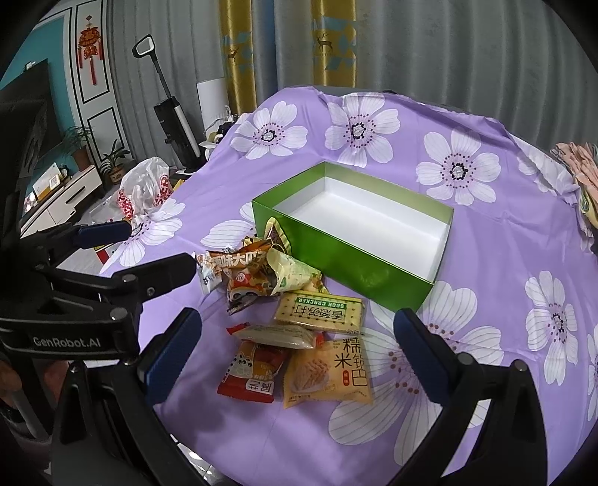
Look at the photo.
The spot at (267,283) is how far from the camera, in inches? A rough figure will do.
11 inches
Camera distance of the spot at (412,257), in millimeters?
335 millimeters
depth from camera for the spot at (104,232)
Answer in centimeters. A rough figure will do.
14 centimeters
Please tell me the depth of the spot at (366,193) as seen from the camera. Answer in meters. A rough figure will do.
0.41 meters
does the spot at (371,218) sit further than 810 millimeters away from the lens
Nope
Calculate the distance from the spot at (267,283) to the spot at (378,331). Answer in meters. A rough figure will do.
0.15 meters
